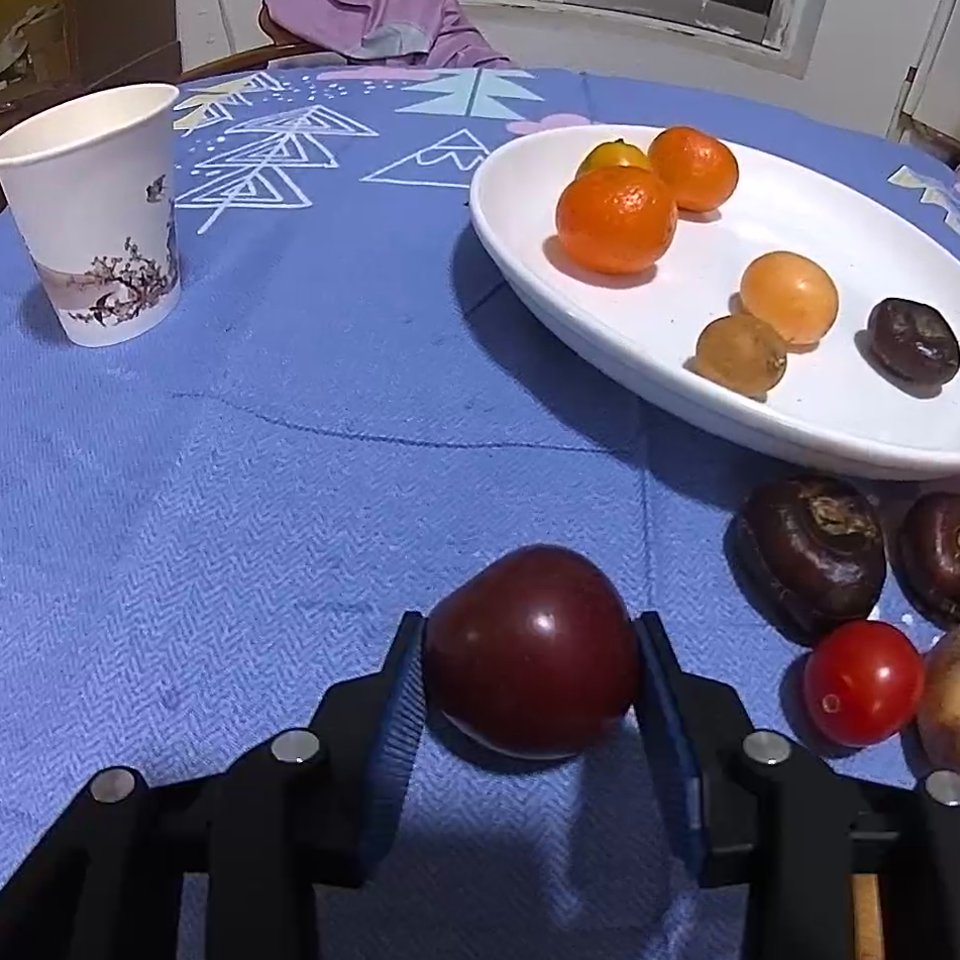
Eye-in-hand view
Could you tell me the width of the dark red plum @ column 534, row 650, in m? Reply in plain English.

A grasp on the dark red plum @ column 534, row 650 requires a jaw opening of about 0.038 meters.

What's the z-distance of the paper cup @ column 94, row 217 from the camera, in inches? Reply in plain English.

The paper cup @ column 94, row 217 is at a depth of 6.0 inches.

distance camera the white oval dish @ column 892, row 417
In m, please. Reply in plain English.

The depth of the white oval dish @ column 892, row 417 is 0.204 meters.

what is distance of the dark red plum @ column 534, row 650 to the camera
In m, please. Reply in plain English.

The range from the camera to the dark red plum @ column 534, row 650 is 0.098 meters.

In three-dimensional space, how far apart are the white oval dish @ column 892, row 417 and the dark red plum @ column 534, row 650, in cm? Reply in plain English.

The dark red plum @ column 534, row 650 lies at a distance from the white oval dish @ column 892, row 417 of about 17.9 centimeters.

